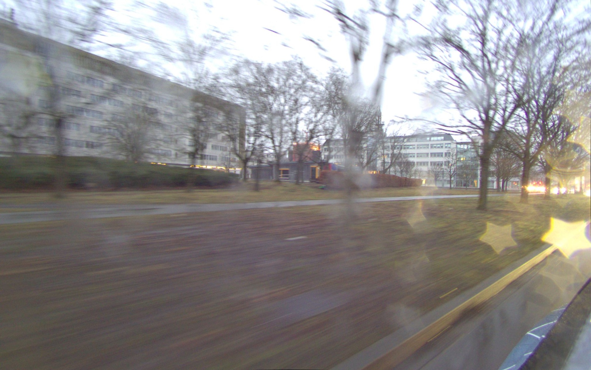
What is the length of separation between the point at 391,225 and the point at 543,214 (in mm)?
9361

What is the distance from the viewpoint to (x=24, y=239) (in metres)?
5.66

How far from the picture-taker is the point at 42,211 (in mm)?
9113

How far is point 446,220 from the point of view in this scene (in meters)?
9.96

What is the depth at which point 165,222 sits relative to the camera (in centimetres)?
784

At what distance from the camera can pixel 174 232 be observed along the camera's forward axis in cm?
684

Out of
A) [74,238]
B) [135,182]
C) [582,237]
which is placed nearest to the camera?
[74,238]

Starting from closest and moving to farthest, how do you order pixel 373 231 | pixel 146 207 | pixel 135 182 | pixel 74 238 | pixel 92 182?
pixel 74 238 < pixel 373 231 < pixel 146 207 < pixel 92 182 < pixel 135 182

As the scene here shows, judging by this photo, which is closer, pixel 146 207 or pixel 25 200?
pixel 146 207

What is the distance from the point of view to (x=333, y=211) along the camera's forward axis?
11278mm

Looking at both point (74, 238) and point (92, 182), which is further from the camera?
point (92, 182)

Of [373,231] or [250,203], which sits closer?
[373,231]

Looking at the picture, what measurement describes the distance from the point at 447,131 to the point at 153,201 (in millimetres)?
16085

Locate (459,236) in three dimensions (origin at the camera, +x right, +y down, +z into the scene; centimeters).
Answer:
(401, 127, 730)

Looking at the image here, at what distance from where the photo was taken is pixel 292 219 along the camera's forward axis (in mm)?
9146

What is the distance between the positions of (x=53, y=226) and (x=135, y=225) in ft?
5.51

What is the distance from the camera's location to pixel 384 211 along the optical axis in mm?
11948

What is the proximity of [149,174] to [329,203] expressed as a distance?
15.8 meters

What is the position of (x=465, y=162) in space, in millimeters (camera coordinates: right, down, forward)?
(40809, -4262, 71702)

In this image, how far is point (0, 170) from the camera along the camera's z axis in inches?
674

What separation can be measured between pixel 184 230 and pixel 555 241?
873 centimetres

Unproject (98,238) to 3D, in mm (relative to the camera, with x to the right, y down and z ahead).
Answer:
(-3769, 1063, 5950)

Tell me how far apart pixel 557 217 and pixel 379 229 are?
9578 mm
